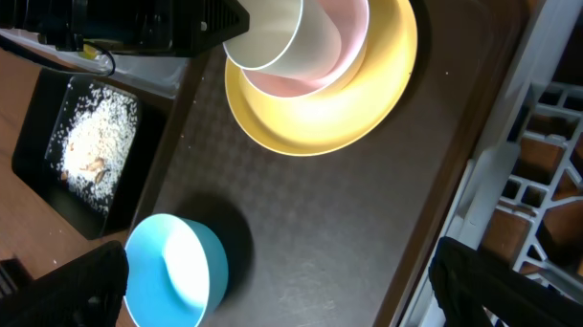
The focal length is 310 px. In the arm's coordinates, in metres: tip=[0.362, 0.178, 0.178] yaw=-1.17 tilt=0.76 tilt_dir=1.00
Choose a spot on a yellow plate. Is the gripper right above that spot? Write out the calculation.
Yellow plate: pixel (302, 126)
Where the gripper would land: (380, 231)
Gap right in the image ≈ -0.066 m
Gap up in the image ≈ 0.095 m
Image right, in the arm's axes = (cos(yaw), sin(yaw)) = (cos(-1.17), sin(-1.17)) = (0.390, -0.921)
Image up, in the arm's axes = (-sin(yaw), cos(yaw)) = (0.921, 0.390)
Move = gap right · image right + gap up · image up = -0.066 · (0.390, -0.921) + 0.095 · (0.921, 0.390) = (0.062, 0.098) m
New position = tip + move = (0.362, 0.178) + (0.062, 0.098) = (0.424, 0.276) m
Length of the move = √(0.062² + 0.098²) = 0.116 m
Lined up (within 0.02 m)? 0.116 ≥ 0.02, so no
